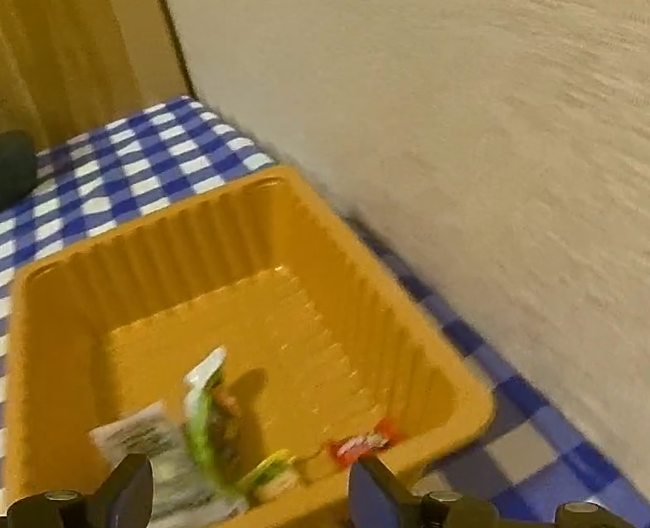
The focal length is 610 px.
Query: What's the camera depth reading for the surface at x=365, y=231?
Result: From where the picture was taken, the surface at x=365, y=231 is about 0.478 metres away.
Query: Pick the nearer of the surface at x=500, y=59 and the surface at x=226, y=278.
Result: Comparing the surface at x=500, y=59 with the surface at x=226, y=278, the nearer to the camera is the surface at x=500, y=59.
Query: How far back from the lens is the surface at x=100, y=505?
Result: The surface at x=100, y=505 is at a depth of 0.094 metres.
